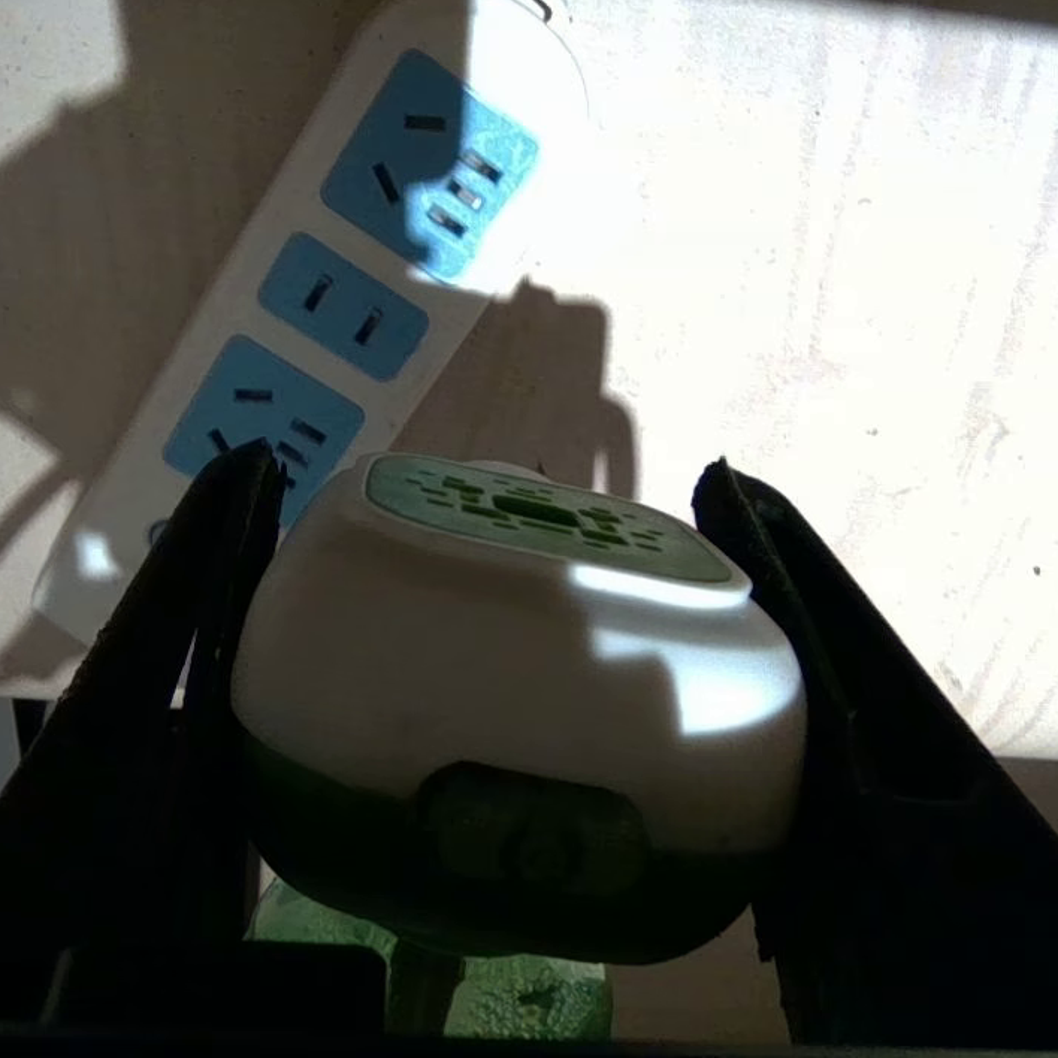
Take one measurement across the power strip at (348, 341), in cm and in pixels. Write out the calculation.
True size ≈ 5.2 cm
Edge pixels: (223, 266), (428, 389)
Apparent size = √((428 − 223)² + (389 − 266)²) = 239 px
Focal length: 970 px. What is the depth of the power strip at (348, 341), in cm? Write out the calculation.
Distance = focal length × true size ÷ apparent size = 970 × 5.2 ÷ 239 = 21.1 cm
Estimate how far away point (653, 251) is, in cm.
23.2
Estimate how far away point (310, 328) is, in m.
0.214
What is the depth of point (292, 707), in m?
0.078
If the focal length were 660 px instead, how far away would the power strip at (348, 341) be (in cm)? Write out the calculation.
Distance = focal length × true size ÷ apparent size = 660 × 5.2 ÷ 239 = 14.4 cm
